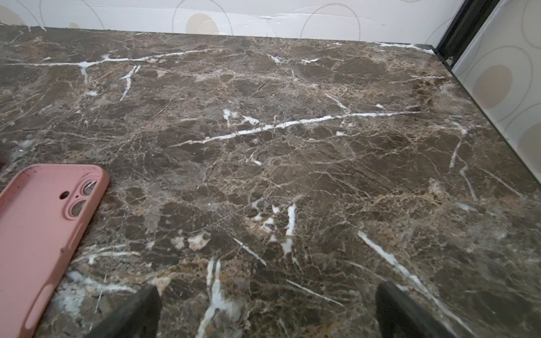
Q1. Is the distance from the camera to pixel (187,257) greater than the distance to pixel (155,5)? Reply YES or NO.
A1. NO

Q2. Does pixel (149,201) appear closer to the camera than pixel (138,142) in this picture? Reply YES or NO.
A2. YES

Q3. How far are pixel (138,142) and pixel (149,201) from each other? Reply in plain English.
A3. That's roughly 2.7 inches.

Q4. How far back from the lens is pixel (186,52)? Reply in plain English.
A4. 12.6 inches, roughly.

Q5. Is pixel (209,304) farther from the camera than pixel (230,132)? Reply YES or NO.
A5. NO

